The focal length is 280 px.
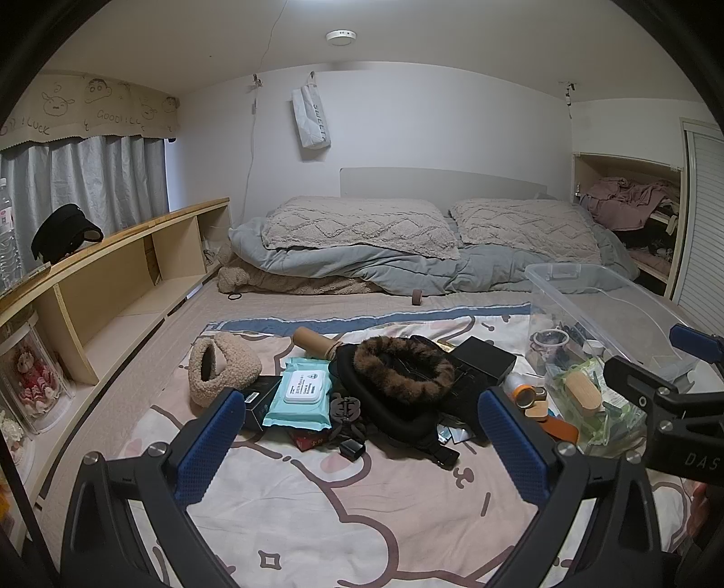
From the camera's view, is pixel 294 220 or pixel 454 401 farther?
pixel 294 220

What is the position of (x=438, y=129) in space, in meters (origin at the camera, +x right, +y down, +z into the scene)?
(0.249, -0.581, 0.732)

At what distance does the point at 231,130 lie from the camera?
2.281ft

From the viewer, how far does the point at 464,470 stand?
27.6cm

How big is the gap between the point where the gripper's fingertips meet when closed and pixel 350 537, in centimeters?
22.9

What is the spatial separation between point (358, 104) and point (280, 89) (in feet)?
0.849

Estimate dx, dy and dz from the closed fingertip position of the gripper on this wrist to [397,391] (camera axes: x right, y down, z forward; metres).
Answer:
(0.041, 0.058, 0.171)

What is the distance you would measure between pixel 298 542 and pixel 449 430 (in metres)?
0.225

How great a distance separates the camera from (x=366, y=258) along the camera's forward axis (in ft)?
2.109

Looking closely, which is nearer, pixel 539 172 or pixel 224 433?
pixel 224 433

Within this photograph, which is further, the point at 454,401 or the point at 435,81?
the point at 435,81

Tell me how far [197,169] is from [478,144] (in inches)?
38.13

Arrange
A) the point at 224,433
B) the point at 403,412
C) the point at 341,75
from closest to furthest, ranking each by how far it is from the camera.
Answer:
the point at 224,433, the point at 403,412, the point at 341,75

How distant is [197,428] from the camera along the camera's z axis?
7.6 centimetres

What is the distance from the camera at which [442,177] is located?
0.812 metres

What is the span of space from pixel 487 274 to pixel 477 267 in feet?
0.109

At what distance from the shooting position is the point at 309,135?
69.0 centimetres

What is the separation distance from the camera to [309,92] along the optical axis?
0.623 meters

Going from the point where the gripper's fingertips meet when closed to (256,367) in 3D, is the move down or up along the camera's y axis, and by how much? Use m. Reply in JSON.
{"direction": "down", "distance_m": 0.046}

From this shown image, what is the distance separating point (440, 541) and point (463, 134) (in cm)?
101.9

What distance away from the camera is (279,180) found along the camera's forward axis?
0.793 meters

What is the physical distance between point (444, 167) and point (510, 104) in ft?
1.262

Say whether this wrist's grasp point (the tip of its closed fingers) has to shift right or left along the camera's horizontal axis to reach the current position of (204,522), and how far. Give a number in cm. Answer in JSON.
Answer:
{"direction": "left", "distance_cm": 17.8}

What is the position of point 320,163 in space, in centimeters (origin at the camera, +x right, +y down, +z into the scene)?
(-12.7, -45.5, 77.5)

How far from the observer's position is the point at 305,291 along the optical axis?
2.270 ft

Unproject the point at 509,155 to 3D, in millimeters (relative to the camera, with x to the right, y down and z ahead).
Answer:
(528, -546, 768)

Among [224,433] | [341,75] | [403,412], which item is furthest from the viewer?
[341,75]
